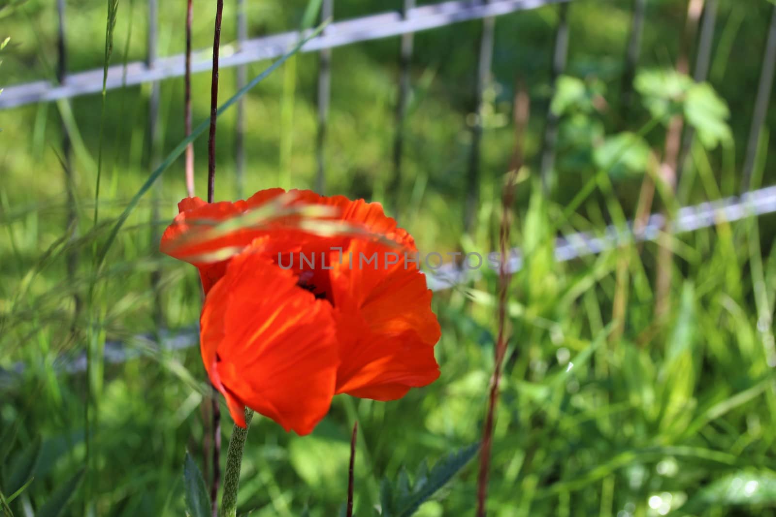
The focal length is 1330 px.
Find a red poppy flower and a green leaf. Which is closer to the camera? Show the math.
Red poppy flower: at (306, 303), depth ≈ 47.6 cm
Green leaf: at (190, 139), depth ≈ 53.3 cm
Depths: 47.6 < 53.3
Closer to the camera: red poppy flower
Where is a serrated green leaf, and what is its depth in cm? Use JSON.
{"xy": [708, 115], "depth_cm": 108.9}
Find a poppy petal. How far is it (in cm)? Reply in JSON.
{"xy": [268, 344], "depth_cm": 47.7}
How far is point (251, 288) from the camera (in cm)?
47.4
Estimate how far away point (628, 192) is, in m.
1.53
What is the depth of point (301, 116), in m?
1.56
